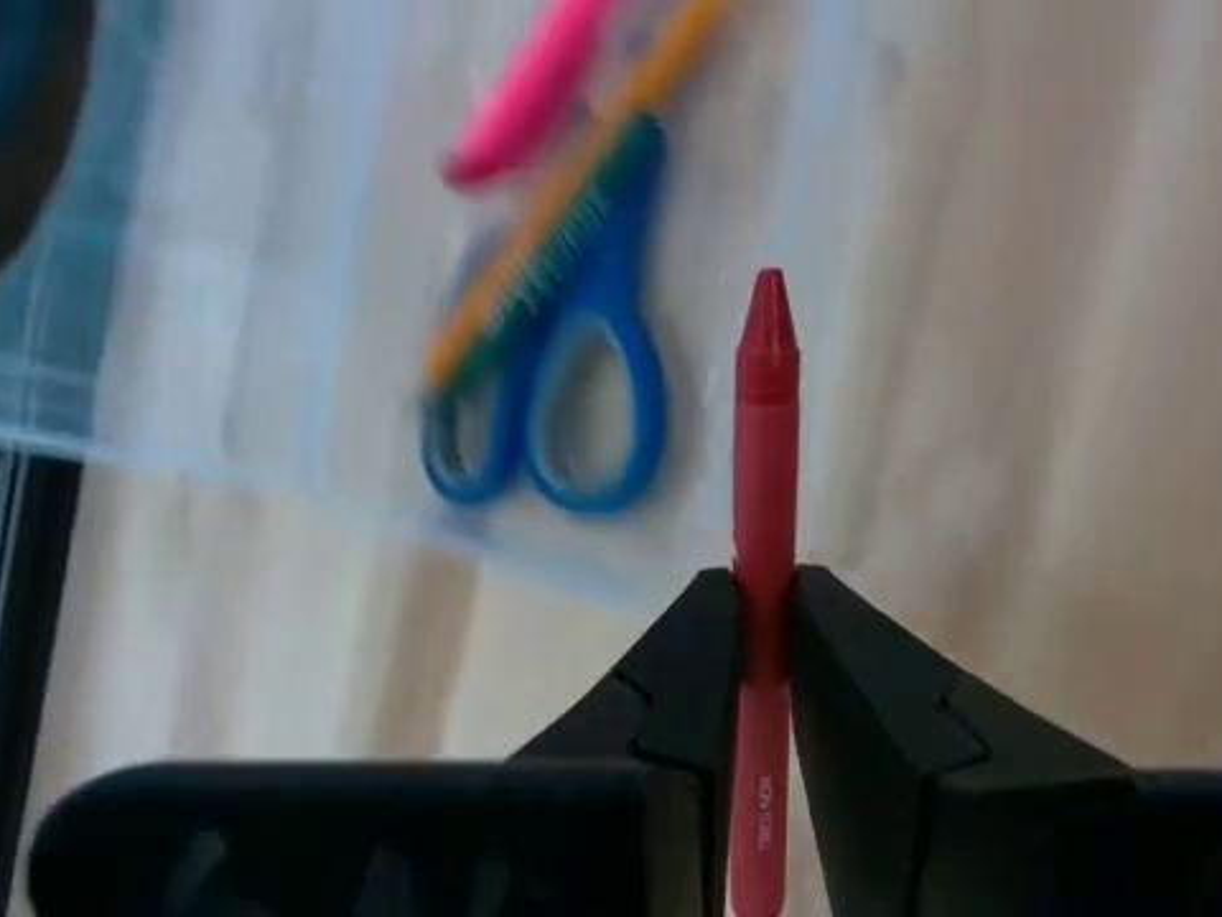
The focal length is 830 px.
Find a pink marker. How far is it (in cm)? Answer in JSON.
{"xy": [528, 90], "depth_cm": 19.8}
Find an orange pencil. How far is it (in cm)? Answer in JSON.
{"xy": [591, 179], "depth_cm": 18.9}
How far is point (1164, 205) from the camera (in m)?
0.143
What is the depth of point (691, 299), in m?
0.191
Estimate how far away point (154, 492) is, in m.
0.309
